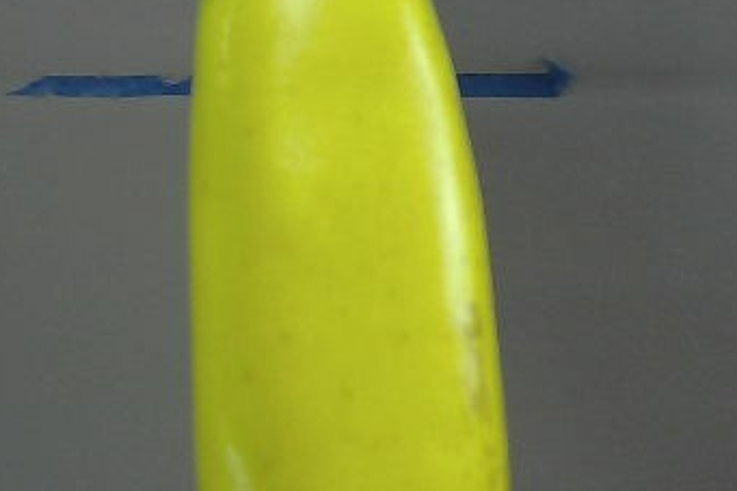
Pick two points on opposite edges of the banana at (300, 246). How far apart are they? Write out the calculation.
True span: about 4.1 cm
Opposite edges: (190, 251), (484, 240)
Span in pixels = sqrt((484 - 190)^2 + (251 - 240)^2) = 294 px
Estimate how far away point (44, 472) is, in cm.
48.8
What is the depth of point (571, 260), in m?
0.40
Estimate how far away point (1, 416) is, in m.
0.50
